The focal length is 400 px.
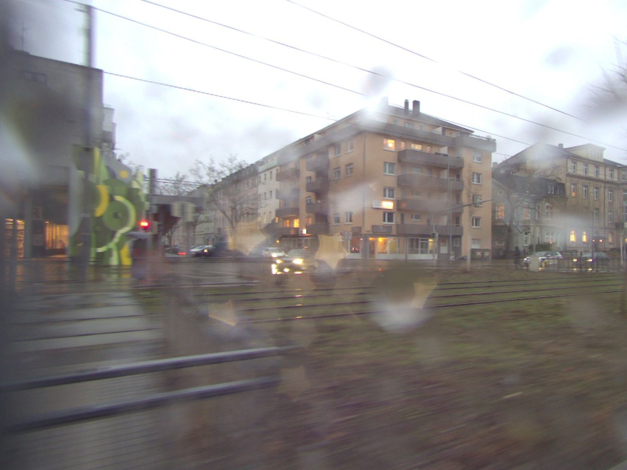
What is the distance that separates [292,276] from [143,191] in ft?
63.1

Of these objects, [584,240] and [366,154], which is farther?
[584,240]

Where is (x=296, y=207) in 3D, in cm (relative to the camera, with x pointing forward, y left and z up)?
(5877, 248, 391)

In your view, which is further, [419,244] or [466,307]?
[419,244]

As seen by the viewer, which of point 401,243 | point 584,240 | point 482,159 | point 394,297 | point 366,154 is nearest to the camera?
point 394,297

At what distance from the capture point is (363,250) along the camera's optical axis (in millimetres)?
44787

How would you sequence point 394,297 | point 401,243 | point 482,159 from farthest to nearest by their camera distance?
point 482,159 > point 401,243 > point 394,297

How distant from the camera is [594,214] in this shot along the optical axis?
6803 centimetres

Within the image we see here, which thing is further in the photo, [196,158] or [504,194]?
[504,194]

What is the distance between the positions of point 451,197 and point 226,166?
1145 inches

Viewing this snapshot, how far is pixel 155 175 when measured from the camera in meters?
25.9

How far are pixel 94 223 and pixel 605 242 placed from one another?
260 feet

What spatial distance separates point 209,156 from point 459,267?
24888mm

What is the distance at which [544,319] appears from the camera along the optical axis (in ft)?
25.2

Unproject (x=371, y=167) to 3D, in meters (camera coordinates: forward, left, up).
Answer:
(44.88, -6.60, 7.38)

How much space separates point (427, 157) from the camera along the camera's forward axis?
154 ft

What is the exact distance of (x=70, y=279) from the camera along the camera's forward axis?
1521cm

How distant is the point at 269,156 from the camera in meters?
72.9

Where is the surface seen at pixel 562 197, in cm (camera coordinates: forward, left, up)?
(6273, -4039, 593)

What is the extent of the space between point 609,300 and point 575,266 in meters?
15.6

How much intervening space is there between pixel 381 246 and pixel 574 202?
41162 mm

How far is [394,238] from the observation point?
46.8 m

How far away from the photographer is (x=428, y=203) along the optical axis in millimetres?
46992
